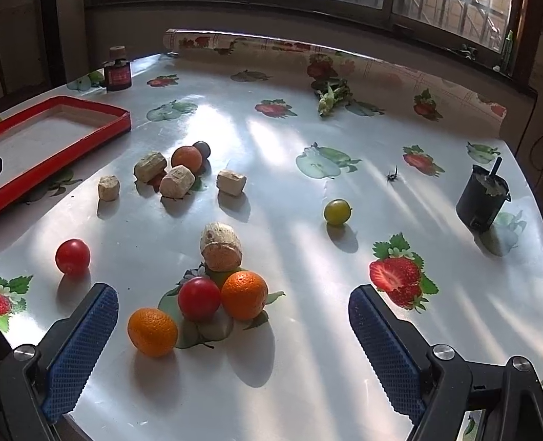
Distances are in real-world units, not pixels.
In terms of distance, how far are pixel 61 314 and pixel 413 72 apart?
0.767m

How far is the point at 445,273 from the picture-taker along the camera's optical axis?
0.949ft

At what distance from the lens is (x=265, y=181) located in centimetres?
36.7

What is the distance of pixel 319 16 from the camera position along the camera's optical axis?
1217 millimetres

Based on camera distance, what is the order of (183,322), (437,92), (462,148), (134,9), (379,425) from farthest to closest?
(134,9) → (437,92) → (462,148) → (183,322) → (379,425)

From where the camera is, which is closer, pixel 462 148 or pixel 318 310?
pixel 318 310

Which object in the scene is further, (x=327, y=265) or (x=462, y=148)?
(x=462, y=148)

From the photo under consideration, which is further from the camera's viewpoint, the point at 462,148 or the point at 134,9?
the point at 134,9

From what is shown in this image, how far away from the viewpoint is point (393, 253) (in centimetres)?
30.5

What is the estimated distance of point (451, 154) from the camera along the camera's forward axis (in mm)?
501

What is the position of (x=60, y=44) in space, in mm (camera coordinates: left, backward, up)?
(1347, -1471, 1142)

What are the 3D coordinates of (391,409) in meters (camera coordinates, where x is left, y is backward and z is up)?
(-0.090, -0.186, -0.136)

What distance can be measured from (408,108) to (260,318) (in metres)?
0.605

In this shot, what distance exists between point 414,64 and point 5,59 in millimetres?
2439

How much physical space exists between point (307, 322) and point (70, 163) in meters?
0.344

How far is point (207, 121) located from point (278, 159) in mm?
145

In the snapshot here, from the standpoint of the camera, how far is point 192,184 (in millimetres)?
332

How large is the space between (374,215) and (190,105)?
36.5cm

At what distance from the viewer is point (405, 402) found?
71 mm

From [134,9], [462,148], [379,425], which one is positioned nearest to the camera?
[379,425]

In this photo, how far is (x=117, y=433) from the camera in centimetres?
15.0

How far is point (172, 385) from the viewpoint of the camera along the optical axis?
18.5cm

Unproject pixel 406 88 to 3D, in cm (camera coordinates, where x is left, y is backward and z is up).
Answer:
(-32.4, -64.3, 29.8)
